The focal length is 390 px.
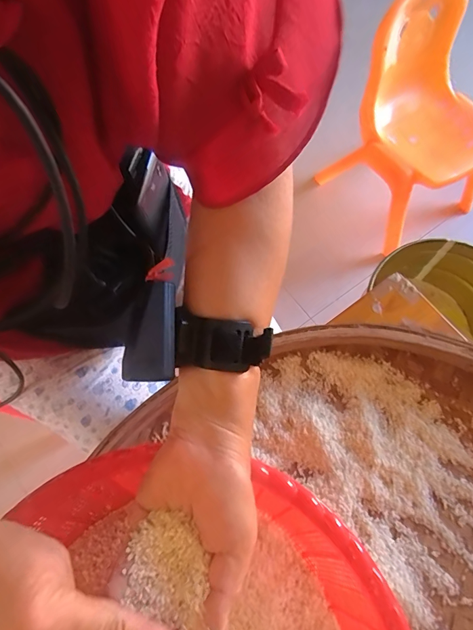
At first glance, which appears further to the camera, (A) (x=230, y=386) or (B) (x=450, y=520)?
(B) (x=450, y=520)

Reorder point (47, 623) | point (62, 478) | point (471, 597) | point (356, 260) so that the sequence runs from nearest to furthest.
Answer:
point (47, 623) → point (62, 478) → point (471, 597) → point (356, 260)

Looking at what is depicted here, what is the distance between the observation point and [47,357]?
441 millimetres

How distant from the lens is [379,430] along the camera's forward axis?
42.1 centimetres

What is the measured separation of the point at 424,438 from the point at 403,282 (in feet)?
0.63

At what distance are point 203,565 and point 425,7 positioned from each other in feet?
3.69

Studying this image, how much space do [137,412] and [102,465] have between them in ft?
0.32

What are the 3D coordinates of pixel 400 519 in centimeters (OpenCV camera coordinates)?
(16.8, 20.9, 39.0)

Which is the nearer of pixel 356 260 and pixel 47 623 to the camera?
pixel 47 623

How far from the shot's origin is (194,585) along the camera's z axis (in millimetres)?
252

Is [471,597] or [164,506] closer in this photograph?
[164,506]

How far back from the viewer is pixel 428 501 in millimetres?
395

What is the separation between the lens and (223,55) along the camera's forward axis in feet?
0.68

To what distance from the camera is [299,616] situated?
0.34m

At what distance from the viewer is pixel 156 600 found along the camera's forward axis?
0.827 ft

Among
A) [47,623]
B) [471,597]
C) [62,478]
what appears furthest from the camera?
[471,597]

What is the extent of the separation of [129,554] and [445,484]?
325 mm

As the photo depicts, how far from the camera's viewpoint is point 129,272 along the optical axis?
0.38 metres

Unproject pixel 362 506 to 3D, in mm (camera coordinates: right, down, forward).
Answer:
(129, 197, 394)

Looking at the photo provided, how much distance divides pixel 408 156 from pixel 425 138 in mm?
53

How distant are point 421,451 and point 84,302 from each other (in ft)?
1.24

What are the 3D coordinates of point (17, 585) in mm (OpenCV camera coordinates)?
(-123, 152, 218)

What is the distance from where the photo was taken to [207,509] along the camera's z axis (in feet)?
0.84
